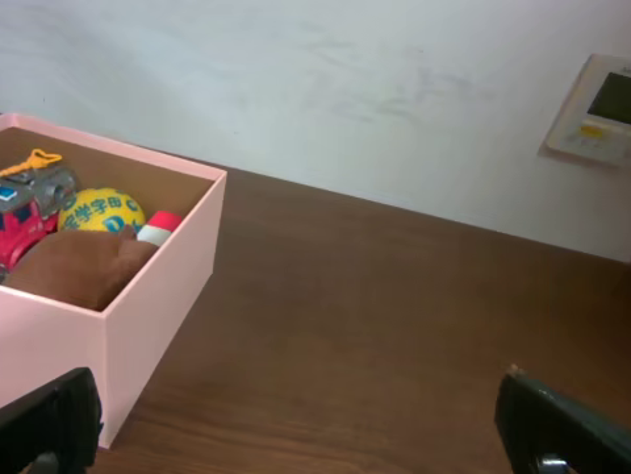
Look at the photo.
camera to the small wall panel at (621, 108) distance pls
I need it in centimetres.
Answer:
about 56.2 centimetres
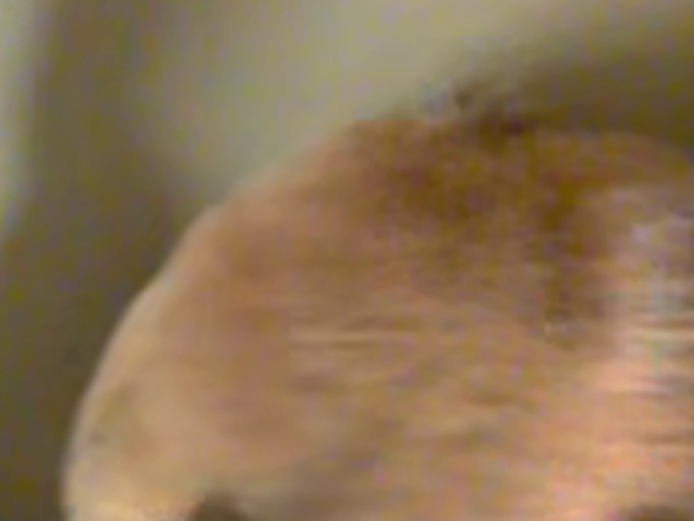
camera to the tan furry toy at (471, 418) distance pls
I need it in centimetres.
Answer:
about 11.5 centimetres
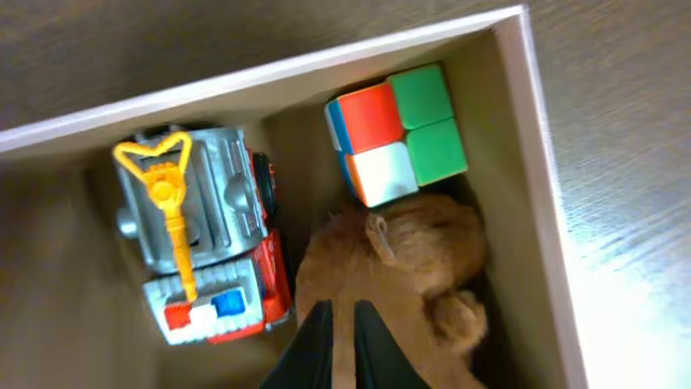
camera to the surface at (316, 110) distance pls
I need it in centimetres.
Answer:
about 19.7 centimetres
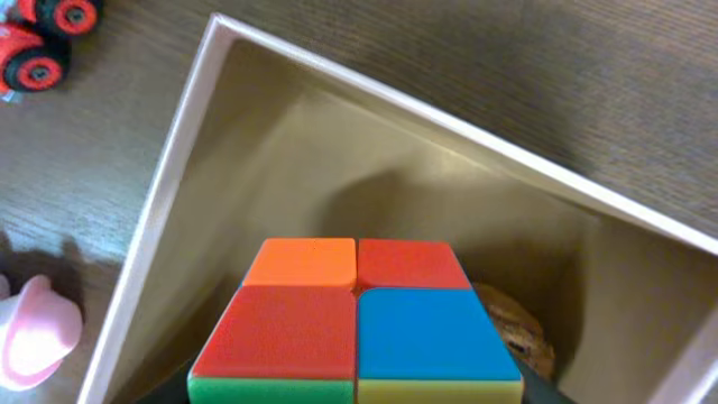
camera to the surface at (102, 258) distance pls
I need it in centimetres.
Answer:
about 25.2 centimetres
